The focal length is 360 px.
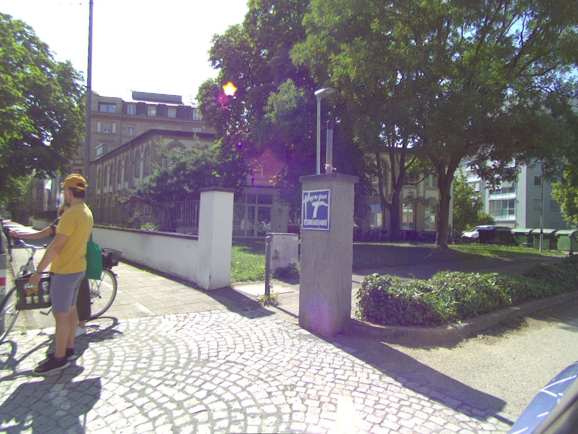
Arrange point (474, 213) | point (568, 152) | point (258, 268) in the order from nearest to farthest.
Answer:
point (258, 268)
point (568, 152)
point (474, 213)

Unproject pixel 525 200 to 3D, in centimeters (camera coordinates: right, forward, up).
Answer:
(3255, 5199, 224)

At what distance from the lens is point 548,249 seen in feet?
72.2

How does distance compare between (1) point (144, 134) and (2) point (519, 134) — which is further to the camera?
(1) point (144, 134)

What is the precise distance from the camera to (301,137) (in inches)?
539

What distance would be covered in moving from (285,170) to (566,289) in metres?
12.4

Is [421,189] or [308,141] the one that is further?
[421,189]

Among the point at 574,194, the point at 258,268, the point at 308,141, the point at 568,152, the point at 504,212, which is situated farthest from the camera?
the point at 504,212

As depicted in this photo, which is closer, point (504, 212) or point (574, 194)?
point (574, 194)

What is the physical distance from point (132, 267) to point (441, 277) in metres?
8.20

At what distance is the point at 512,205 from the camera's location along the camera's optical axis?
177 feet

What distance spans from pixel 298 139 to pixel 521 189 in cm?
4863

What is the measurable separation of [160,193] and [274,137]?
346 inches

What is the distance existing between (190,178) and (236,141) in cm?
394

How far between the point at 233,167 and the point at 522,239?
1989 centimetres

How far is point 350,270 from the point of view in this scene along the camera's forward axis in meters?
9.88

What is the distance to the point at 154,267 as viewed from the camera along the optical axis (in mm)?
9207

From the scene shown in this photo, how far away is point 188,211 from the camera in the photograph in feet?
26.4

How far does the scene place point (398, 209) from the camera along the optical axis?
1214 inches

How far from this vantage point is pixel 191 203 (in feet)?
26.2

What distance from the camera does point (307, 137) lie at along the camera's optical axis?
13.6 metres

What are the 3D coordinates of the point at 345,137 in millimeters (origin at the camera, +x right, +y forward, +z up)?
(1996, 13002, 2733)

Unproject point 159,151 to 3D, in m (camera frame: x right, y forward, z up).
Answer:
(-7.92, 21.43, 3.86)
